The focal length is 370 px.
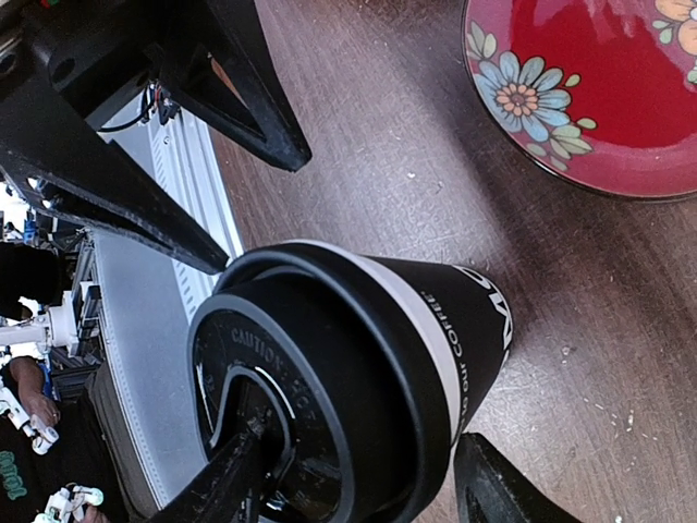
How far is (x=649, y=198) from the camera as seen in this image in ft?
0.36

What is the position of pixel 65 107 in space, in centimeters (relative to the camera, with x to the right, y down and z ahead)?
(-6.7, -3.5, 6.3)

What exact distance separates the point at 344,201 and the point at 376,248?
0.124 feet

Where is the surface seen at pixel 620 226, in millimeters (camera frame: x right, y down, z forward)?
(117, -14, 132)

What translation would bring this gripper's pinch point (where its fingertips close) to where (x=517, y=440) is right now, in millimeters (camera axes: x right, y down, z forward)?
(83, 39, 69)

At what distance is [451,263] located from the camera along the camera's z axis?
18.5 cm

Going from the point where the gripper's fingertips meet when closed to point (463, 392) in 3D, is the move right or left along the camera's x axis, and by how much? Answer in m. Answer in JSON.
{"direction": "right", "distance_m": 0.027}

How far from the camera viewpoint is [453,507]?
0.18m

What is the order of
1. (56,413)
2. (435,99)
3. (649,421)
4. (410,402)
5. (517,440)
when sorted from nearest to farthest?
(410,402)
(649,421)
(517,440)
(435,99)
(56,413)

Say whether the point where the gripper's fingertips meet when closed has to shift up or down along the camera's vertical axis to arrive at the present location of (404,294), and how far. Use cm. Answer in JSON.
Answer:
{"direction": "up", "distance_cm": 4.6}

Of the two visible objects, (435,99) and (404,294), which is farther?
(435,99)

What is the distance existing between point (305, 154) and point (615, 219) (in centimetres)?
13.4

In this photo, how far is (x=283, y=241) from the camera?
263 mm

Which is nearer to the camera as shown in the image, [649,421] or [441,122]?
[649,421]

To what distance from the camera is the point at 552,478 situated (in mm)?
148

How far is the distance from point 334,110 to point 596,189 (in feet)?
0.55

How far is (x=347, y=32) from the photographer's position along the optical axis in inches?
8.73

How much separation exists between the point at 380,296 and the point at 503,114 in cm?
11.5

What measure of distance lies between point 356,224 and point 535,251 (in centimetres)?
10.6

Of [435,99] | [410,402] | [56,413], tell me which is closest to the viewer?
[410,402]

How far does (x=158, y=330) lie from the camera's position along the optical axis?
1.365ft

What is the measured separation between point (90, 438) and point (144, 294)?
0.57m

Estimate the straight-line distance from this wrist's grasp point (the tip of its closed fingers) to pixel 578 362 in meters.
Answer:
0.12

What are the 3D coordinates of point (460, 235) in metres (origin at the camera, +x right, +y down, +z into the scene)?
(0.054, -0.012, 0.182)

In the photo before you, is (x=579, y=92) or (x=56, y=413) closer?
(x=579, y=92)

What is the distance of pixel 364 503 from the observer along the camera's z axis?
6.8cm

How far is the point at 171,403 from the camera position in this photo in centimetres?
40.9
